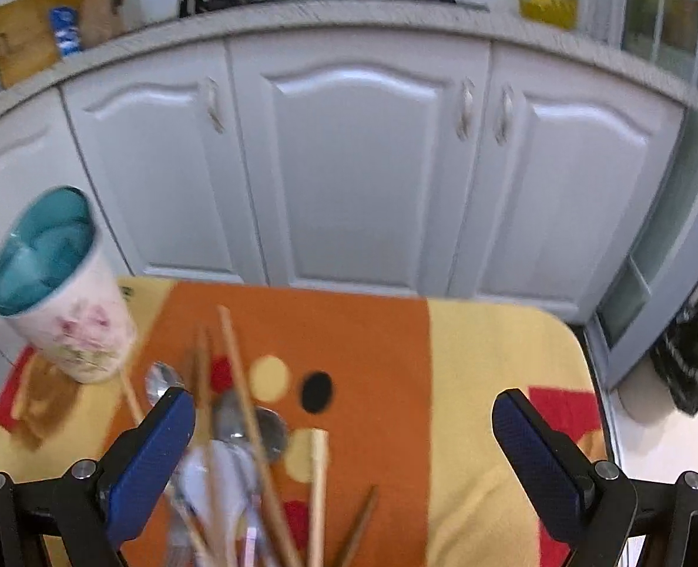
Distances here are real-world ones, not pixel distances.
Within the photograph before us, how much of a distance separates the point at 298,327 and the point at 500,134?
500 millimetres

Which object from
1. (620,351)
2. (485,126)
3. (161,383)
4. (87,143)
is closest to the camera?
(161,383)

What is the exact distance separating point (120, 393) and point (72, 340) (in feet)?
0.222

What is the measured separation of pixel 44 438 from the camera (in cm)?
21.9

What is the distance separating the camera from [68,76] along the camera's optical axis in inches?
19.86

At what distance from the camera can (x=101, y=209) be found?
31.26 inches

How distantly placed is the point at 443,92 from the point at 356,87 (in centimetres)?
14.5

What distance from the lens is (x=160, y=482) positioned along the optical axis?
0.257 feet

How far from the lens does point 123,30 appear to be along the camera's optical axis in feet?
2.530

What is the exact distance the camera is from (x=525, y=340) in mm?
301

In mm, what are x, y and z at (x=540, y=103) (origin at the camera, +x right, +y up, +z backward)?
(332, 310, -506)

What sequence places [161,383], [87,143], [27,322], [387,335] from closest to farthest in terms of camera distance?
[27,322] < [161,383] < [387,335] < [87,143]

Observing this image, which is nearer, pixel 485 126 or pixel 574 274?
pixel 485 126

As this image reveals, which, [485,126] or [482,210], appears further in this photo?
[482,210]

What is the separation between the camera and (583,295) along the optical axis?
806mm

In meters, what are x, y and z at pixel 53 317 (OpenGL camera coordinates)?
(-0.215, -0.024, -0.199)

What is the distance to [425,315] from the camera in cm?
32.5

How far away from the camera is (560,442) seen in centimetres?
7.4

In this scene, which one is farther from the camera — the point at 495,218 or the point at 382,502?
the point at 495,218

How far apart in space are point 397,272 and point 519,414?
0.751 meters

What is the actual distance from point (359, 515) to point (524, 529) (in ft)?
0.381

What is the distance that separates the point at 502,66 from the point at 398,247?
437mm

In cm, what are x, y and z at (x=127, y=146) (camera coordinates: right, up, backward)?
(-49.1, 31.0, -65.7)
